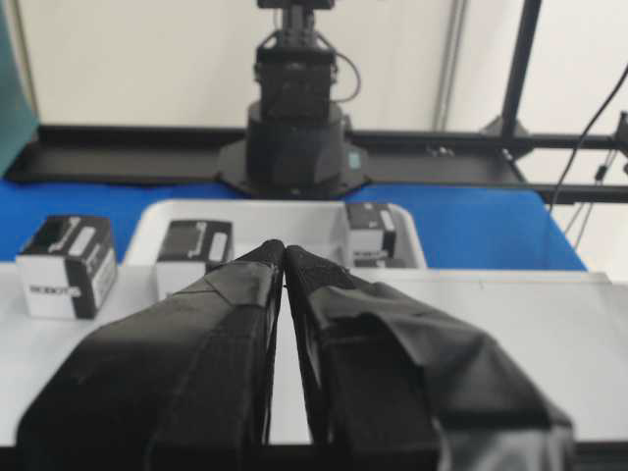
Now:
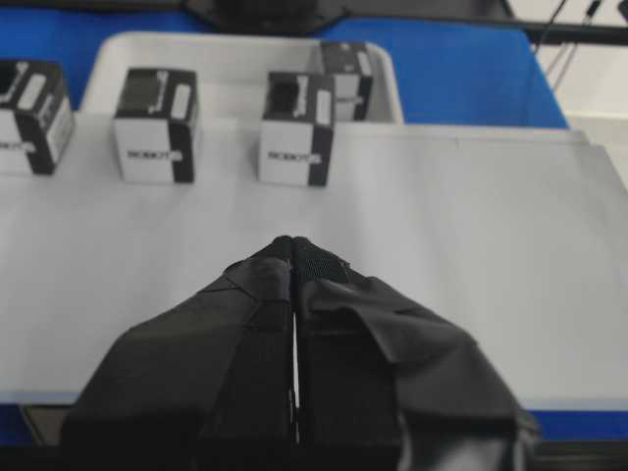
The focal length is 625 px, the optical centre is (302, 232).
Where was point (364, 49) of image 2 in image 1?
[386, 208]
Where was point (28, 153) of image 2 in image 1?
[74, 297]
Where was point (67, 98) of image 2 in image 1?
[112, 249]
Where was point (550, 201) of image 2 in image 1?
[580, 337]
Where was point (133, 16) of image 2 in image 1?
[173, 188]
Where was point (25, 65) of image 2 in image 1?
[76, 219]
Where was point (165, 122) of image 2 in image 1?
[203, 264]
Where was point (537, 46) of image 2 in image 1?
[551, 206]
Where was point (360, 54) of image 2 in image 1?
[383, 212]
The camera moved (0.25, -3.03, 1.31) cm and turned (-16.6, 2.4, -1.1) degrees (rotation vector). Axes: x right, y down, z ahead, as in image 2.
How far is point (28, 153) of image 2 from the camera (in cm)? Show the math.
Match in image 1: (74, 297)
Lens distortion: small
Without the rotation = (74, 297) rotated by (16.6, -2.4, 1.1) degrees = (41, 109)
Disparity in y = 109 − 153 = -44 px
Pixels from centre = 109 − 232 = -123 px
Depth = (focal length × move down − pixels from centre × move ahead) ÷ disparity = (625 × (-3.03) − (-123) × 1.31) ÷ (-44) = (-1893.75 − (-161.13)) ÷ (-44) = -1732.62 ÷ (-44) = 39.4 cm
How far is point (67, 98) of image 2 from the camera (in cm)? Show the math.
Match in image 1: (112, 249)
Lens distortion: small
Without the rotation = (112, 249) rotated by (16.6, -2.4, 1.1) degrees = (77, 59)
Disparity in y = 59 − 98 = -39 px
Pixels from centre = 59 − 232 = -173 px
Depth = (focal length × move down − pixels from centre × move ahead) ÷ disparity = (625 × (-3.03) − (-173) × 1.31) ÷ (-39) = (-1893.75 − (-226.63)) ÷ (-39) = -1667.12 ÷ (-39) = 42.7 cm
